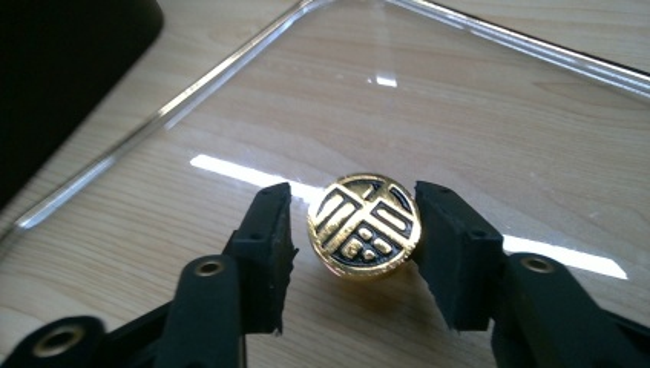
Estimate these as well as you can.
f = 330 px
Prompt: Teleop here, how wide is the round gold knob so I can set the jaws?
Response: 2.8 centimeters

